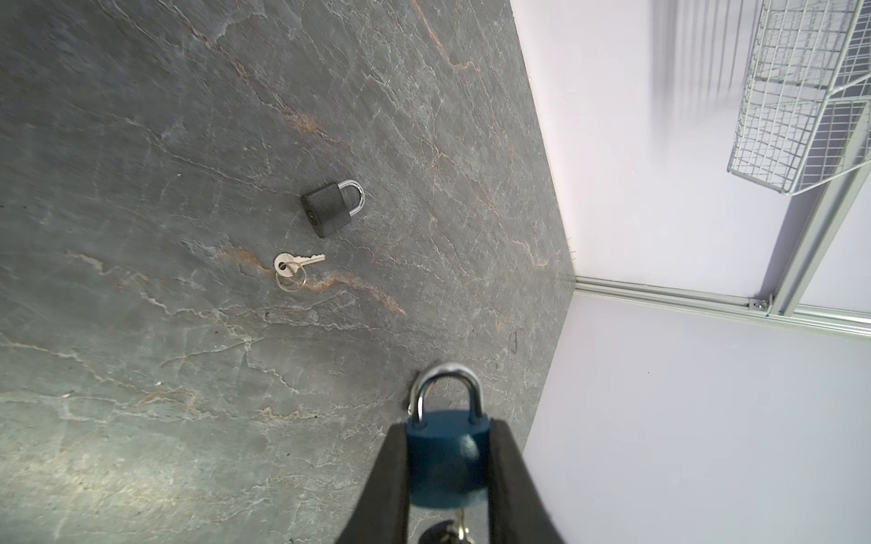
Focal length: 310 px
If every pixel's x is replaced by image width minus x, does the key seen at 288,263 then sit to the right or left of the blue padlock seen at 449,437?
Right.
If you cropped inward from the left edge of this photo, which would be cut off first, the key seen at 288,263 or the blue padlock seen at 449,437?
The key.
With only the camera's flash lighting them and equally reflective surfaces, which should I tell someone will look dimmer, the black padlock seen at 325,206 or the blue padlock seen at 449,437?
The black padlock.
